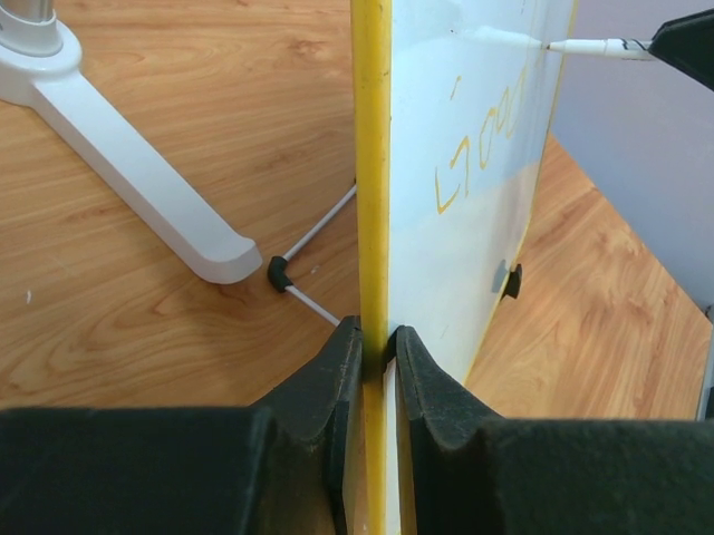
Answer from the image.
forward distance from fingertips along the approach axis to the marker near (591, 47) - 7.0 in
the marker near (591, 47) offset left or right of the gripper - 4.4 in to the right
